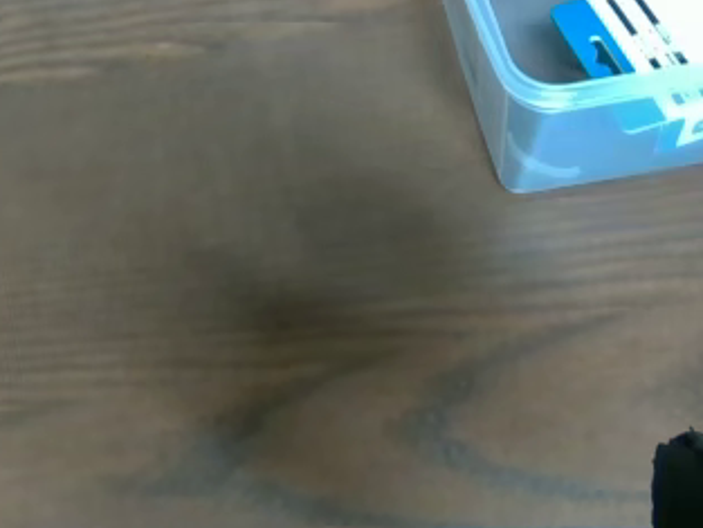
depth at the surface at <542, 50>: 37.4 centimetres
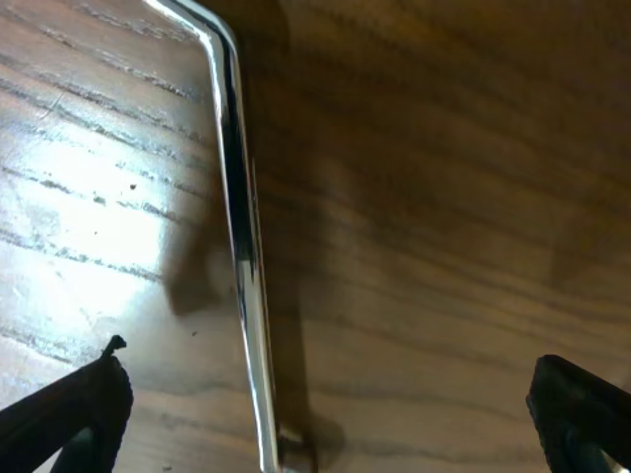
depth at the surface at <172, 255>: 10.6 centimetres
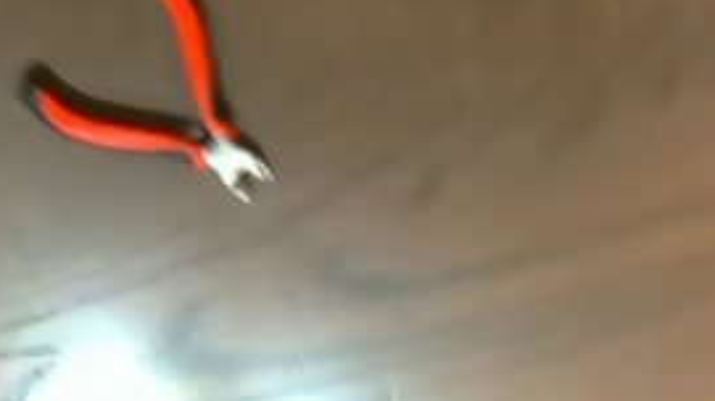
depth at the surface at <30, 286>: 36.1 centimetres
